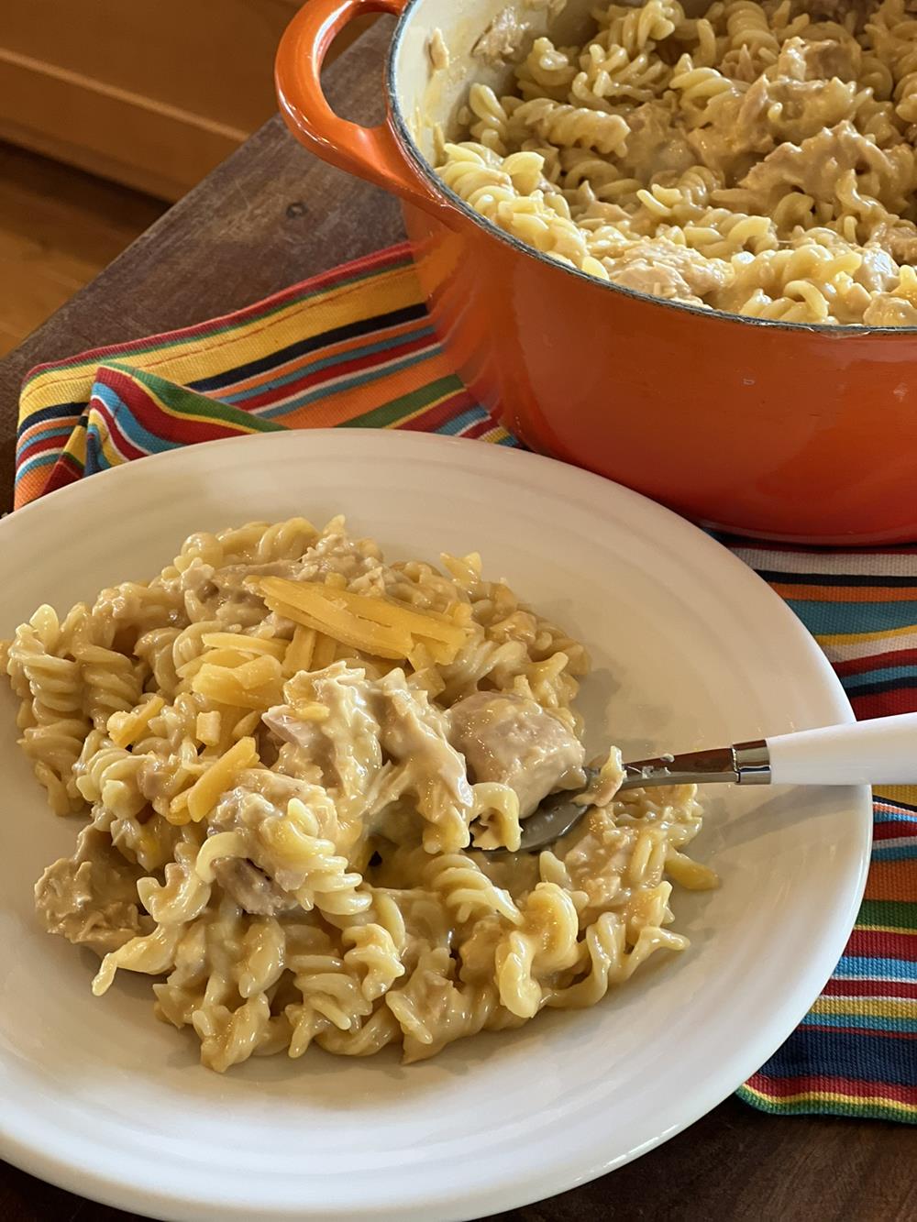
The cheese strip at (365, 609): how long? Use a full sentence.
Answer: The longest side of the cheese strip at (365, 609) is approximately 2.2 in.
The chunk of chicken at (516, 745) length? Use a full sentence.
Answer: At full length, the chunk of chicken at (516, 745) measures close to 1.6 in.
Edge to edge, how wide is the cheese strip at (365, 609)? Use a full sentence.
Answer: In reality, the cheese strip at (365, 609) is 0.5 in wide.
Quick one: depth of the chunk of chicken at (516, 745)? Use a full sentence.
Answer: From the lens, the chunk of chicken at (516, 745) is about 19.9 in away.
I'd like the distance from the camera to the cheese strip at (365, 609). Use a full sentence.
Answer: Looking through the camera, the cheese strip at (365, 609) is about 20.7 in away.
